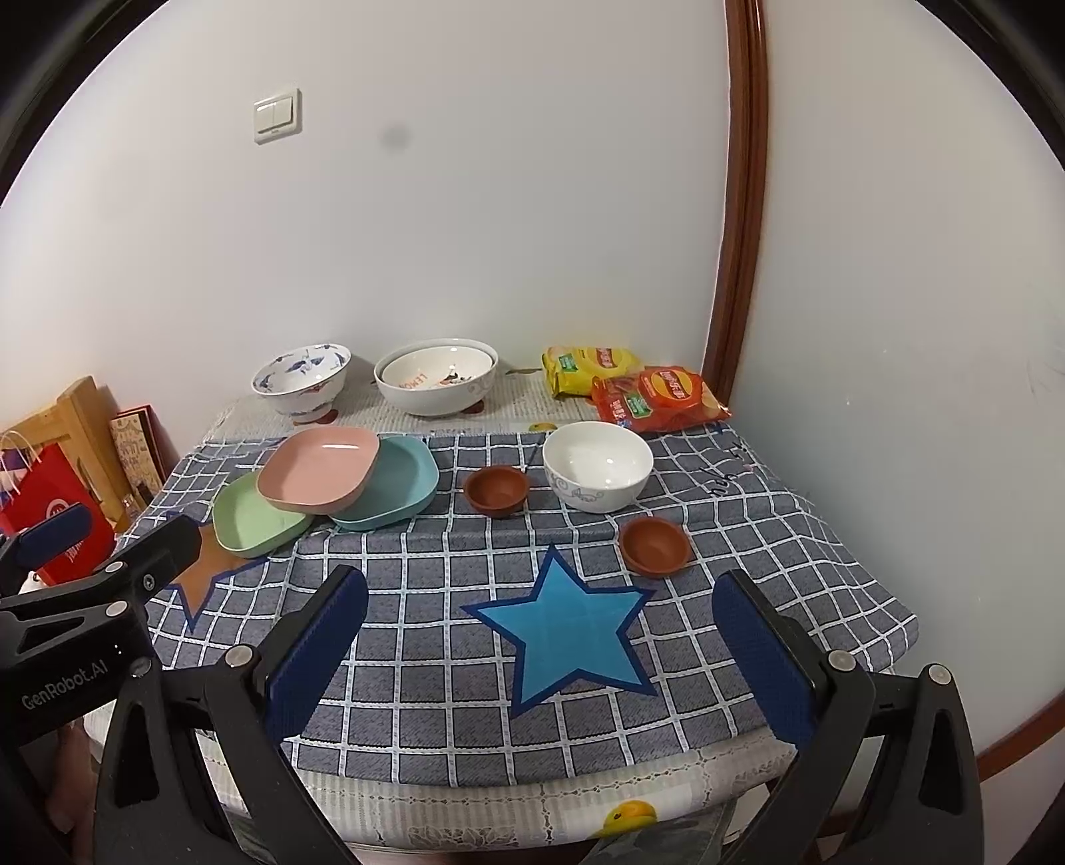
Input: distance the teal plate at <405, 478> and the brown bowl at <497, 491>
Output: 12.2 centimetres.
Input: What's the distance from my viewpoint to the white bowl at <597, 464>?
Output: 48.8 centimetres.
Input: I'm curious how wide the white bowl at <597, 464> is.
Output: 11.8 centimetres.
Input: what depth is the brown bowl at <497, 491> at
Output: 46.1 centimetres.
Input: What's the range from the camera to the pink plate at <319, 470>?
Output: 44.8 centimetres.
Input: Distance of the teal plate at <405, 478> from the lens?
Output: 48.8 centimetres.
